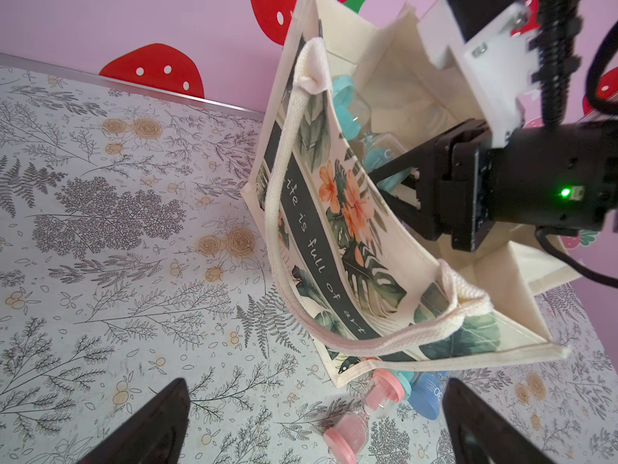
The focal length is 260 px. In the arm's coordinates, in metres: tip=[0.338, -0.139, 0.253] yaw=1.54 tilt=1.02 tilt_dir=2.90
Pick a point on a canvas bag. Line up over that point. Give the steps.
Canvas bag: at (387, 308)
Going straight down, the gripper lands at: (252, 395)
Error right in the image ≈ 0.072 m
Error up in the image ≈ 0.049 m
Image right, in the arm's axes = (cos(yaw), sin(yaw)) = (cos(1.54), sin(1.54)) = (0.031, 1.000)
Image up, in the arm's axes = (-sin(yaw), cos(yaw)) = (-1.000, 0.031)
Move = error right × image right + error up × image up = 0.072 × (0.031, 1.000) + 0.049 × (-1.000, 0.031) = (-0.047, 0.074) m
Target = tip + move = (0.338, -0.139) + (-0.047, 0.074) = (0.291, -0.065) m
Length of the move = √((-0.047)² + 0.074²) = 0.088 m
Lined up before moving (within 0.02 m)? 0.088 ≥ 0.02, so no
